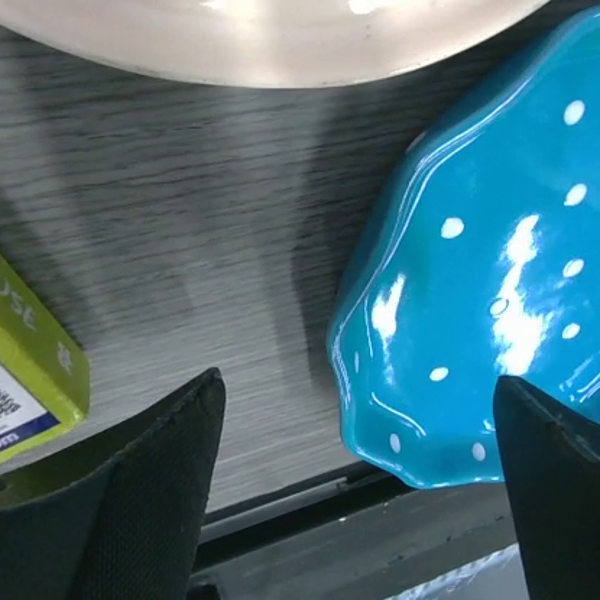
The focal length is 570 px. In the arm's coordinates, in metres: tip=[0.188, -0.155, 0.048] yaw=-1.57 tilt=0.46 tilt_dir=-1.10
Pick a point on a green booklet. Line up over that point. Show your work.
Green booklet: pixel (0, 373)
Spot straight below the gripper: (342, 345)
Error right in the picture ≈ -0.078 m
Error up in the picture ≈ 0.020 m (as if seen from straight overhead; perspective puts the point's pixel below the landing spot)
Picture right, in the arm's axes = (cos(yaw), sin(yaw)) = (cos(-1.57), sin(-1.57)) = (0.001, -1.000)
Picture up, in the arm's axes = (-sin(yaw), cos(yaw)) = (1.000, 0.001)
Move = error right × picture right + error up × picture up = -0.078 × (0.001, -1.000) + 0.020 × (1.000, 0.001) = (0.020, 0.078) m
New position = tip + move = (0.188, -0.155) + (0.020, 0.078) = (0.208, -0.077) m
Length of the move = √(0.020² + 0.078²) = 0.081 m
Lined up before moving (within 0.02 m)? 0.081 ≥ 0.02, so no
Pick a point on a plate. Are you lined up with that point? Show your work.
Plate: pixel (550, 243)
Spot straight below the gripper: (342, 345)
Error right in the picture ≈ 0.081 m
Error up in the picture ≈ 0.006 m
Picture right, in the arm's axes = (cos(yaw), sin(yaw)) = (cos(-1.57), sin(-1.57)) = (0.001, -1.000)
Picture up, in the arm's axes = (-sin(yaw), cos(yaw)) = (1.000, 0.001)
Move = error right × picture right + error up × picture up = 0.081 × (0.001, -1.000) + 0.006 × (1.000, 0.001) = (0.006, -0.081) m
New position = tip + move = (0.188, -0.155) + (0.006, -0.081) = (0.194, -0.236) m
Length of the move = √(0.006² + (-0.081)²) = 0.081 m
Lined up (within 0.02 m)? 0.081 ≥ 0.02, so no
